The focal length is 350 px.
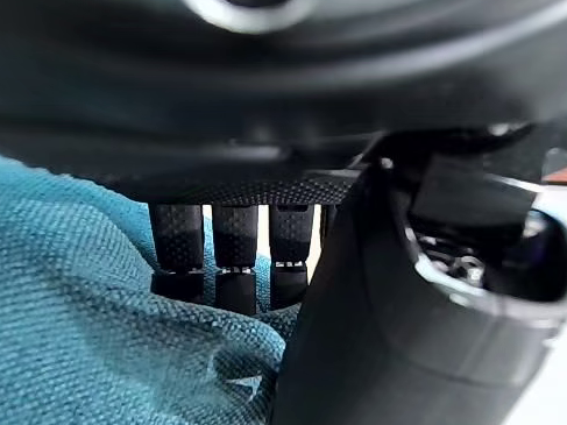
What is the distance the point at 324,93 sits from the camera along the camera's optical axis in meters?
0.055

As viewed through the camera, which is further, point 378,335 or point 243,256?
point 243,256

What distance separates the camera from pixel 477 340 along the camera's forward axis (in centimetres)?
6.1

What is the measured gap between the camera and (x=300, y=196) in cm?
9.1

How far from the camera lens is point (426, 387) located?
0.222 feet

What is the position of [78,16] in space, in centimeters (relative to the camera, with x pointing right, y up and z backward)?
(-2.7, 2.5, -4.8)

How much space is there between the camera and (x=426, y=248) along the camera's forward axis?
7.0 centimetres

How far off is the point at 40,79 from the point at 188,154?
23 mm

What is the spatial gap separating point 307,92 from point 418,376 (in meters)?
0.056

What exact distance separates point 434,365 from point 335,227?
33 millimetres

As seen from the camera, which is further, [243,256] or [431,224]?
[243,256]

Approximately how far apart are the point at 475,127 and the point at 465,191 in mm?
11

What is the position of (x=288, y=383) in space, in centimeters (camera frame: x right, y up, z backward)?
(0.1, -4.4, -8.8)

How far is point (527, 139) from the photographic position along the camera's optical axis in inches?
2.58

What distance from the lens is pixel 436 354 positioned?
0.064 m

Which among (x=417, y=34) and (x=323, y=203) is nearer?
(x=417, y=34)

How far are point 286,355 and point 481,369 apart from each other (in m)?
0.046

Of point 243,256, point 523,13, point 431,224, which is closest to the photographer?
point 523,13

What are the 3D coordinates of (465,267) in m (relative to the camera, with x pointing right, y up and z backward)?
(0.034, -0.010, -0.066)

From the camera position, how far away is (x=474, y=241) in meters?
0.069

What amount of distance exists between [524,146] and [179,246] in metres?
0.095

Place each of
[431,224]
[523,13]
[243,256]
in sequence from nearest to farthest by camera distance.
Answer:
[523,13] < [431,224] < [243,256]

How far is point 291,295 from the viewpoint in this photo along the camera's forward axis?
0.132m
